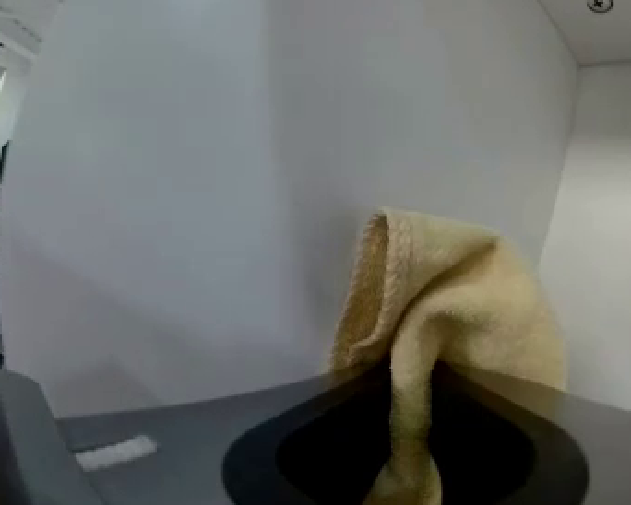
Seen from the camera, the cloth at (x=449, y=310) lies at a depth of seven centimetres.
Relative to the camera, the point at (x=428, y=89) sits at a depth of nine centimetres.
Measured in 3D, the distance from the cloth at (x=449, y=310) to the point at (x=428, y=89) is eight centimetres.
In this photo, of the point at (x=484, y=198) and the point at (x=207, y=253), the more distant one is the point at (x=484, y=198).
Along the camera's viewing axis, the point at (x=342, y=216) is nine centimetres out.
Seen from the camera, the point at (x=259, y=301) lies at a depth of nine centimetres.
